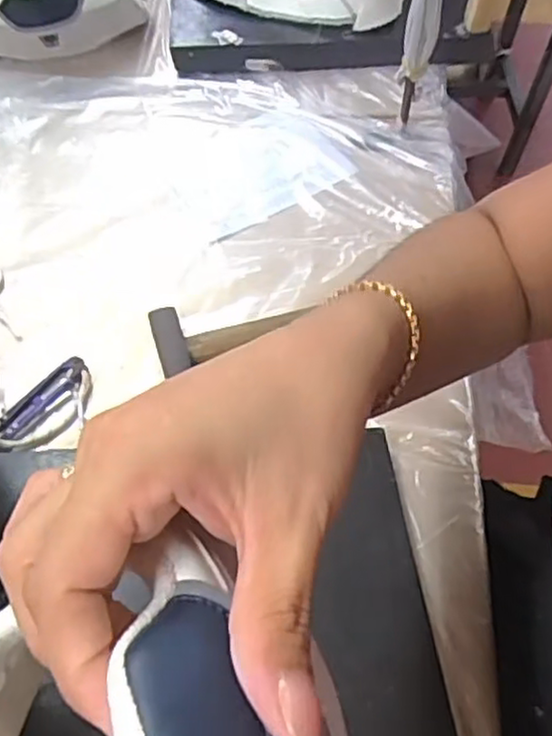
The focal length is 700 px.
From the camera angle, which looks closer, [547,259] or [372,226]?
[547,259]

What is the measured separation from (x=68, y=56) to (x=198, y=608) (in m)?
0.623

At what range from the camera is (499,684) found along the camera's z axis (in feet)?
1.259

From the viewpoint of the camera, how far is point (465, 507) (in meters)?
0.432

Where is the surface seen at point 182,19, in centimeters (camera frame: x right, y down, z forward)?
(-8.7, -32.4, 64.2)

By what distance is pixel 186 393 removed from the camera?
0.591 ft

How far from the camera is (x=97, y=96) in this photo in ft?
2.038

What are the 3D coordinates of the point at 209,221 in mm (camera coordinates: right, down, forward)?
(-52, -116, 548)

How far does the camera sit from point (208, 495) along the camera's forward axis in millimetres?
177

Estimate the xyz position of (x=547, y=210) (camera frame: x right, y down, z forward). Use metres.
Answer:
(0.123, -0.072, 0.321)

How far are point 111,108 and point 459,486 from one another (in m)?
0.436

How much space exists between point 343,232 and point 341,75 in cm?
20.0

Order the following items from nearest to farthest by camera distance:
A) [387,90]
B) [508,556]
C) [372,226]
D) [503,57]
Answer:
[508,556] < [372,226] < [387,90] < [503,57]

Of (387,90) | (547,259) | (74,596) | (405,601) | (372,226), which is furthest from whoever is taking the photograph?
(387,90)

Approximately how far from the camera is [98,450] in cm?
17.1

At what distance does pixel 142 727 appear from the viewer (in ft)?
0.491

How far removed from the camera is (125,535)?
0.168 meters

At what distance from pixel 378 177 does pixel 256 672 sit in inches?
18.91

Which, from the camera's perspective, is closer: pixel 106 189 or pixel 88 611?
pixel 88 611

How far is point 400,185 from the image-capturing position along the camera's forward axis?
0.568 meters

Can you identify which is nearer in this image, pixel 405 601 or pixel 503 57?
pixel 405 601

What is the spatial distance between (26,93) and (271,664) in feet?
2.010

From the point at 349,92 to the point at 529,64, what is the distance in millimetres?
1206
